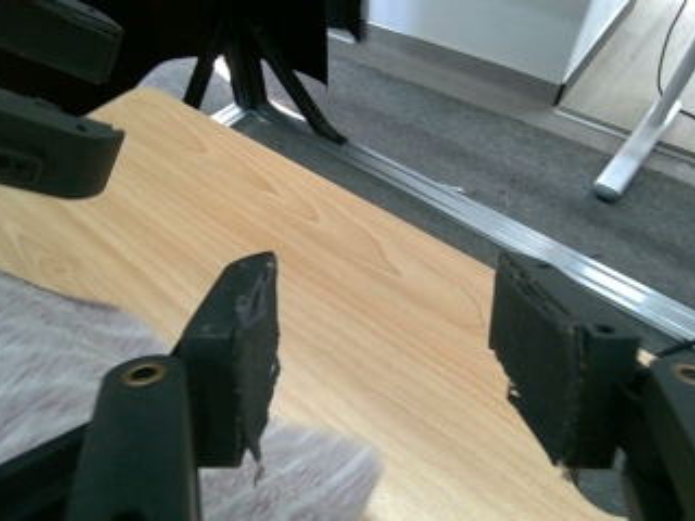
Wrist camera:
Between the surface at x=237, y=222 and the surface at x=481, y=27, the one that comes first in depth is the surface at x=237, y=222.
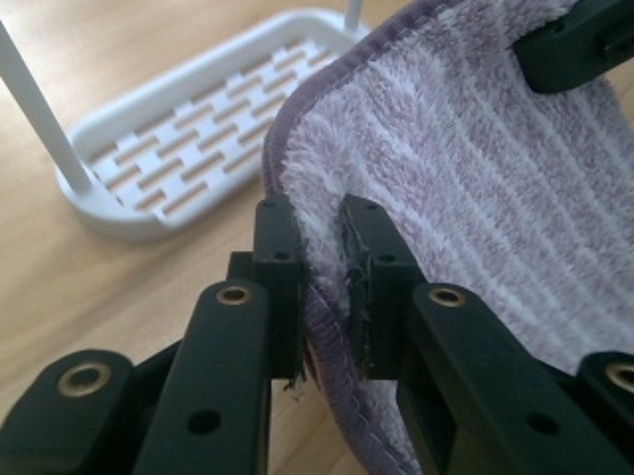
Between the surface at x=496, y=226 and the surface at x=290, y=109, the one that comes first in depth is the surface at x=290, y=109.
